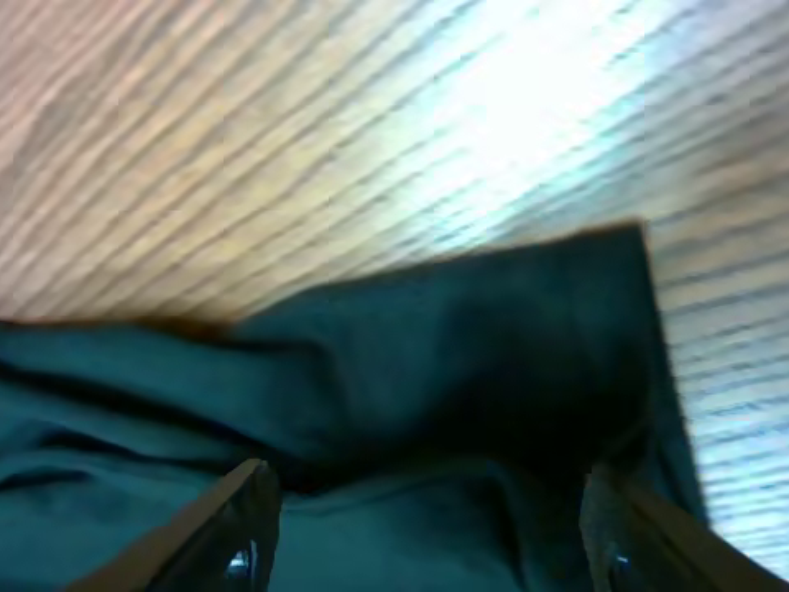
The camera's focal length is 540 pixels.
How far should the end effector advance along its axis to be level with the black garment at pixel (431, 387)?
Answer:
7.8 centimeters
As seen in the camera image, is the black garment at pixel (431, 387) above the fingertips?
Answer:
Yes
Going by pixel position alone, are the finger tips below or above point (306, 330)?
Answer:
Below
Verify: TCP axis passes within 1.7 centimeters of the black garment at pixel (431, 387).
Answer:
No
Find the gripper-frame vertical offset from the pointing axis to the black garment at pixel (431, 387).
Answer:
3.1 centimeters down
